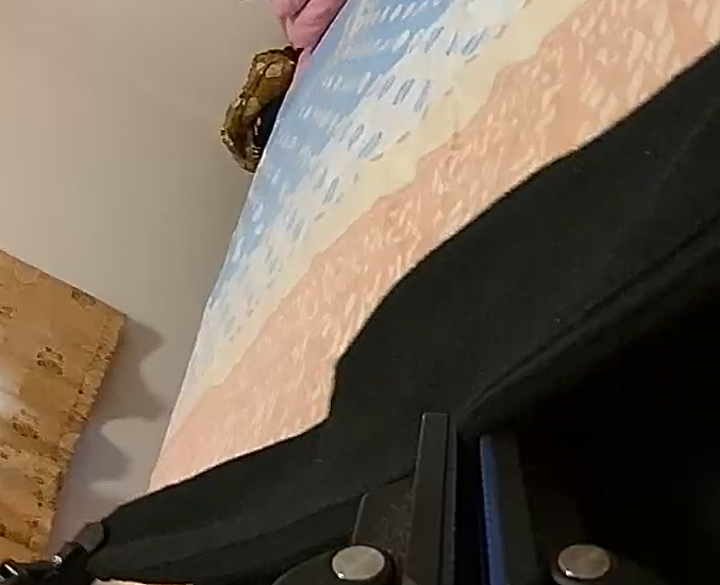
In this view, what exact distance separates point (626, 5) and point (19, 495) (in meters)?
1.610

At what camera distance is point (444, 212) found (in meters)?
0.368

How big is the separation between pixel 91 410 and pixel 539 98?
5.156 ft

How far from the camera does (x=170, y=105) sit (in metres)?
2.102

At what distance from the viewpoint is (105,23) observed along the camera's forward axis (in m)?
1.990

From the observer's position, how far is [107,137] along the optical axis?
1942 millimetres

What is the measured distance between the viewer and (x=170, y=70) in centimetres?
208.8

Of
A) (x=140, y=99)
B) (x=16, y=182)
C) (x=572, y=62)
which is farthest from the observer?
(x=140, y=99)

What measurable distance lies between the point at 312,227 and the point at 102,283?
1.328m

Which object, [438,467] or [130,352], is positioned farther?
[130,352]

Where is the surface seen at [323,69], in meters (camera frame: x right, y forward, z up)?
(-0.073, 1.146, 0.403)

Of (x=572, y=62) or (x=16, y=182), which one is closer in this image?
(x=572, y=62)

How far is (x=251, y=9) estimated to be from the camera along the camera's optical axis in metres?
1.878

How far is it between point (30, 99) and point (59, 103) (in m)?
0.100

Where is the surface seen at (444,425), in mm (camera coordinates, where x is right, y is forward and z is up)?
(15, 116, -24)

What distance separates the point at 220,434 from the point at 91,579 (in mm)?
269

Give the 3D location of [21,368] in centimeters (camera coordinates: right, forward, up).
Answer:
(-87.8, 152.4, -20.1)

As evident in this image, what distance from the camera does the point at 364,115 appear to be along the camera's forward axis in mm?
634

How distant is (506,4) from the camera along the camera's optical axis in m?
0.432

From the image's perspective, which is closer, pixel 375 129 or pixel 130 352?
pixel 375 129

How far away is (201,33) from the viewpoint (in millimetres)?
1972

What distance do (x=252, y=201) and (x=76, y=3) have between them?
1408 mm

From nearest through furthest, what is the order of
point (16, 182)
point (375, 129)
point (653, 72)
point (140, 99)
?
point (653, 72) < point (375, 129) < point (16, 182) < point (140, 99)
